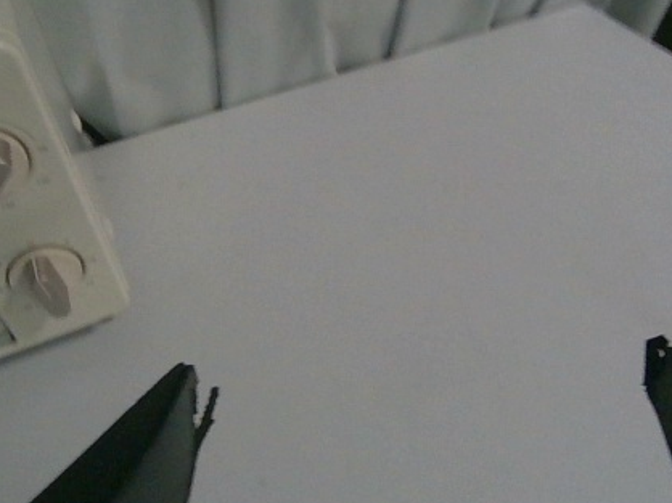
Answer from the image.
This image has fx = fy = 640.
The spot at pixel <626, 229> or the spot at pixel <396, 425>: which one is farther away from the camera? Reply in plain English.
Between the spot at pixel <626, 229> and the spot at pixel <396, 425>, the one lying at greater depth is the spot at pixel <626, 229>.
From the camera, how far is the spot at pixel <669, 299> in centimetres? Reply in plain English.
The picture puts the spot at pixel <669, 299> at a depth of 38.3 cm.
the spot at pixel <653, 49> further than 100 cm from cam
no
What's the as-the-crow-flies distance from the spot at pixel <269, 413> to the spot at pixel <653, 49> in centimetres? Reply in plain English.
The estimated distance from the spot at pixel <653, 49> to the spot at pixel <269, 413> is 47.2 cm.
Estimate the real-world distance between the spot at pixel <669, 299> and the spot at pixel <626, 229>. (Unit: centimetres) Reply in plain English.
The real-world distance between the spot at pixel <669, 299> and the spot at pixel <626, 229> is approximately 5.9 cm.
